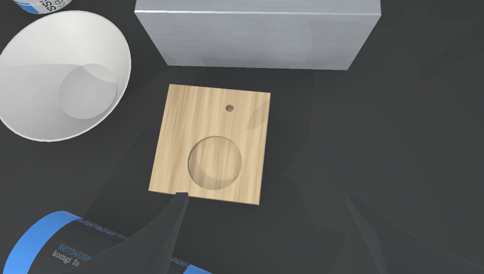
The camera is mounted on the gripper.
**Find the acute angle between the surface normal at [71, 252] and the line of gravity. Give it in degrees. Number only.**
30

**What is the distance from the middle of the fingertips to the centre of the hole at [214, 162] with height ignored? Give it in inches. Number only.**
1.6

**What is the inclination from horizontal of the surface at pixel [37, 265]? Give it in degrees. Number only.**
4

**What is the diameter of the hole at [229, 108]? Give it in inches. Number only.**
0.2

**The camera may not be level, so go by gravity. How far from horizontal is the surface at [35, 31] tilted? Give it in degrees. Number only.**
54

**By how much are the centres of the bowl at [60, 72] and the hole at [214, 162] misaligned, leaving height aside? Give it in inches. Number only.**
5.1

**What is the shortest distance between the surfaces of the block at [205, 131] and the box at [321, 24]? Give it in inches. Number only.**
1.2

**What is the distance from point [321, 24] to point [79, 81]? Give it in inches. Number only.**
7.8

